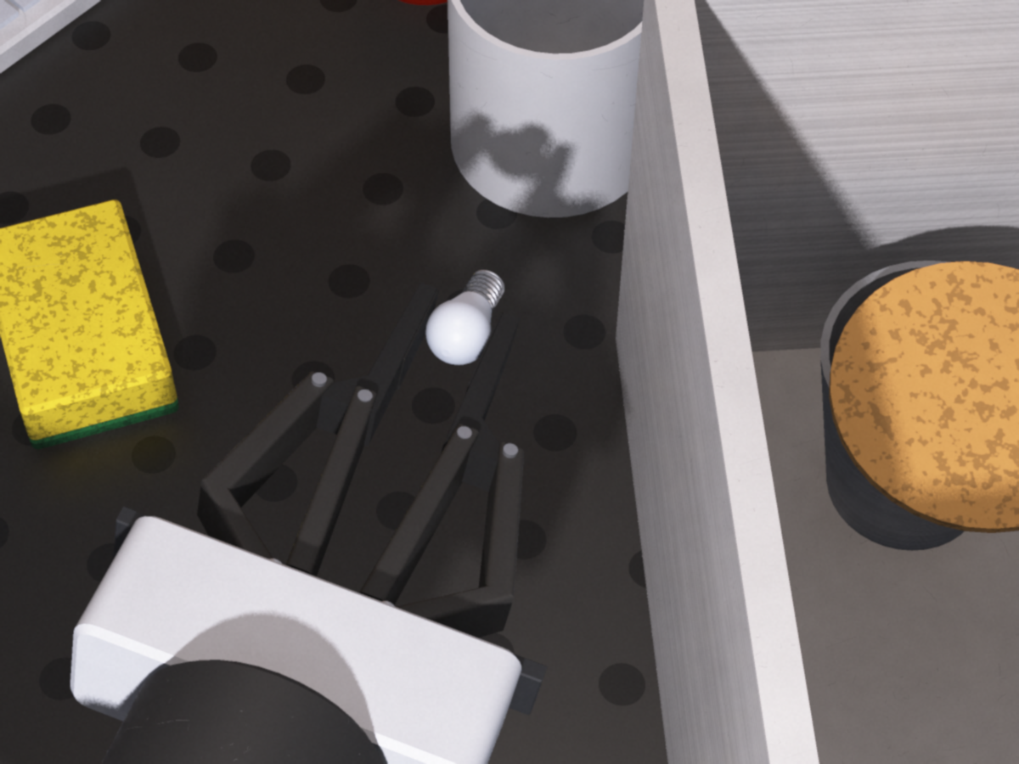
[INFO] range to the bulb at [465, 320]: 712 millimeters.
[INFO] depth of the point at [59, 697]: 814 millimeters.
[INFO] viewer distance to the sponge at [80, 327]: 869 millimeters.
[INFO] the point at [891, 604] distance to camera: 834 millimeters.
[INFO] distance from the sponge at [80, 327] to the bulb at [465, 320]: 219 millimeters.
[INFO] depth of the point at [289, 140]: 957 millimeters.
